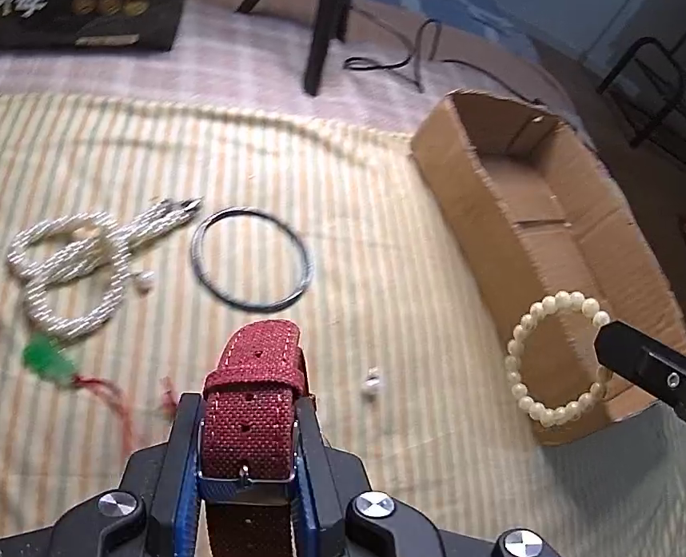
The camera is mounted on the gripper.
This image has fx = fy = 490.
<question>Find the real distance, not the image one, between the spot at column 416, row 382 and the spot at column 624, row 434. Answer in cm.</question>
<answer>21.5 cm.</answer>
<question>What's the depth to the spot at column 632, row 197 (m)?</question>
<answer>1.416 m.</answer>
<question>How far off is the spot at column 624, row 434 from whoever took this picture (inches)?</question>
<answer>13.7 in.</answer>
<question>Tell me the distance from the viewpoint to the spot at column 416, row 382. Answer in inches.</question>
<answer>11.3 in.</answer>
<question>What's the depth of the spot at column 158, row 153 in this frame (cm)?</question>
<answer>29.2 cm.</answer>
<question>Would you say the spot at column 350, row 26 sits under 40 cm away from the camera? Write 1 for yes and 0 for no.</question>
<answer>0</answer>
